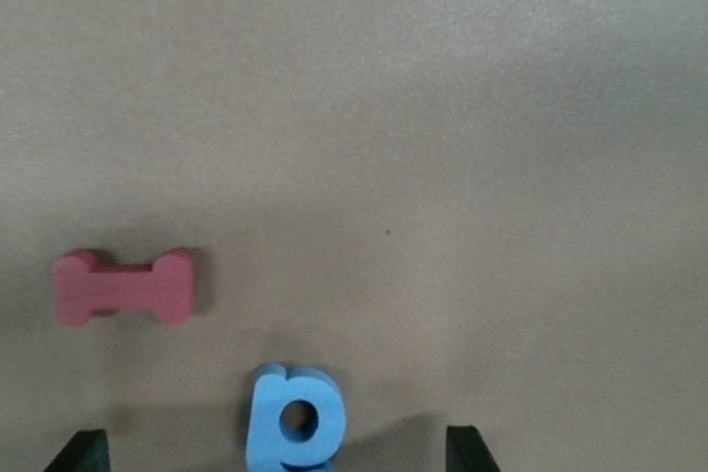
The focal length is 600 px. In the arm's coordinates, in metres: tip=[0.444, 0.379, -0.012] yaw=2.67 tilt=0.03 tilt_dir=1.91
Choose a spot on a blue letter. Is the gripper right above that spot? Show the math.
Blue letter: pixel (297, 432)
Spot straight below the gripper: (277, 441)
Error right in the picture: about 0.006 m
Error up in the picture: about 0.006 m
Picture right, in the arm's axes = (cos(yaw), sin(yaw)) = (cos(2.67), sin(2.67)) = (-0.891, 0.454)
Picture up, in the arm's axes = (-sin(yaw), cos(yaw)) = (-0.454, -0.891)
Move = error right * picture right + error up * picture up = 0.006 * (-0.891, 0.454) + 0.006 * (-0.454, -0.891) = (-0.008, -0.003) m
Goal = tip + move = (0.444, 0.379) + (-0.008, -0.003) = (0.436, 0.376) m
Distance to move = sqrt((-0.008)^2 + (-0.003)^2) = 0.009 m
Lined up (within 0.02 m)? 0.009 < 0.02, so yes
